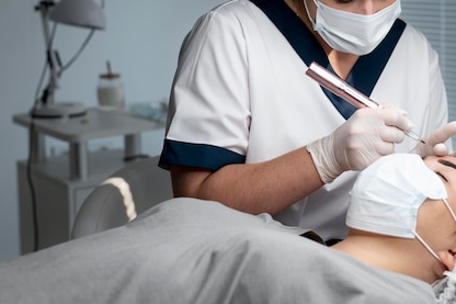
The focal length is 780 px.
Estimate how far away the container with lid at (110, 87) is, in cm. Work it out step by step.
Edges: (108, 60), (111, 107)
Real span ≈ 18.5 cm
Apparent span = √((111 - 108)² + (107 - 60)²) = 47 px
Depth = focal length · real span / apparent span = 780 · 18.5 / 47 = 307.0 cm
